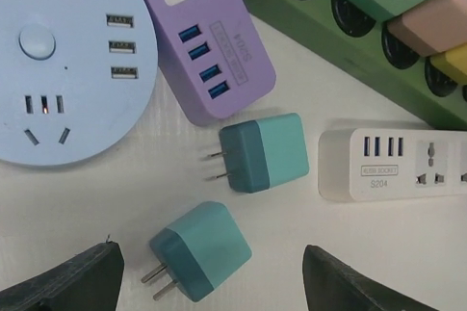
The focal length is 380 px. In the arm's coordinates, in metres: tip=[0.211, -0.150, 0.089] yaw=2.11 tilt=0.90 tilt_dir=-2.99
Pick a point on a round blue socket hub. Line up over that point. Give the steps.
Round blue socket hub: pixel (33, 65)
Going straight down, the gripper lands at: (165, 228)
Error right in the picture ~ -0.063 m
Error up in the picture ~ 0.077 m
Picture right, in the arm's axes = (cos(yaw), sin(yaw)) = (cos(2.11), sin(2.11)) = (-0.513, 0.858)
Picture up, in the arm's axes = (-sin(yaw), cos(yaw)) = (-0.858, -0.513)
Move = error right * picture right + error up * picture up = -0.063 * (-0.513, 0.858) + 0.077 * (-0.858, -0.513) = (-0.034, -0.094) m
Target = tip + move = (0.211, -0.150) + (-0.034, -0.094) = (0.177, -0.244) m
Distance to move = sqrt((-0.034)**2 + (-0.094)**2) = 0.100 m
Lined up to begin with (within 0.02 m)? 0.100 >= 0.02, so no
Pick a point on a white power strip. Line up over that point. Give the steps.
White power strip: pixel (367, 164)
Going straight down, the gripper lands at: (165, 228)
Error right in the picture ~ 0.132 m
Error up in the picture ~ 0.038 m
Picture right, in the arm's axes = (cos(yaw), sin(yaw)) = (cos(2.11), sin(2.11)) = (-0.513, 0.858)
Picture up, in the arm's axes = (-sin(yaw), cos(yaw)) = (-0.858, -0.513)
Move = error right * picture right + error up * picture up = 0.132 * (-0.513, 0.858) + 0.038 * (-0.858, -0.513) = (-0.100, 0.094) m
Target = tip + move = (0.211, -0.150) + (-0.100, 0.094) = (0.111, -0.056) m
Distance to move = sqrt((-0.100)**2 + 0.094**2) = 0.137 m
Lined up to begin with (within 0.02 m)? 0.137 >= 0.02, so no
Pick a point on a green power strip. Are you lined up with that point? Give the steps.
Green power strip: pixel (363, 50)
Going straight down, the gripper lands at: (165, 228)
Error right in the picture ~ 0.128 m
Error up in the picture ~ 0.110 m
Picture right, in the arm's axes = (cos(yaw), sin(yaw)) = (cos(2.11), sin(2.11)) = (-0.513, 0.858)
Picture up, in the arm's axes = (-sin(yaw), cos(yaw)) = (-0.858, -0.513)
Move = error right * picture right + error up * picture up = 0.128 * (-0.513, 0.858) + 0.110 * (-0.858, -0.513) = (-0.160, 0.053) m
Target = tip + move = (0.211, -0.150) + (-0.160, 0.053) = (0.051, -0.097) m
Distance to move = sqrt((-0.160)**2 + 0.053**2) = 0.169 m
Lined up (within 0.02 m)? 0.169 >= 0.02, so no
